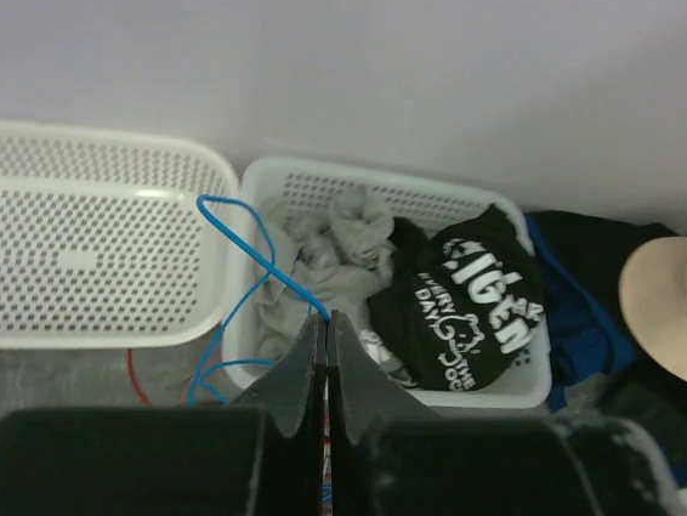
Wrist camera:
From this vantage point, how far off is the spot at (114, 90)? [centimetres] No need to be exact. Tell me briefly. Estimated at 47 cm.
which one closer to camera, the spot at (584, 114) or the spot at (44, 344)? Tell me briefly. Should be the spot at (44, 344).
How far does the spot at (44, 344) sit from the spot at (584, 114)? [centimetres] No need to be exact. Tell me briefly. It's about 60 cm.
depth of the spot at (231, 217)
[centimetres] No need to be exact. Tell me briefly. Somewhere near 51 cm.
